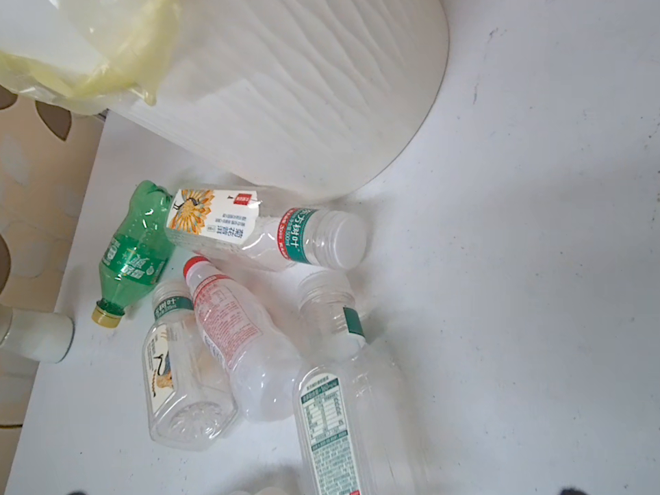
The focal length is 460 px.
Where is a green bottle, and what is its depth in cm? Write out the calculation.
Position in the image: (132, 255)
Opposite edges: (104, 325), (168, 192)
Size in pixels = sqrt((168 - 104)**2 + (325 - 192)**2) = 148 px
True size ~ 16.0 cm
Distance from the camera = focal length * true size / size in pixels = 460 * 16.0 / 148 = 49.7 cm
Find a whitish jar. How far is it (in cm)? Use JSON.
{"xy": [29, 334], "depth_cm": 59.9}
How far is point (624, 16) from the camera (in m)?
0.289
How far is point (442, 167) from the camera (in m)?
0.339
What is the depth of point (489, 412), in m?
0.266
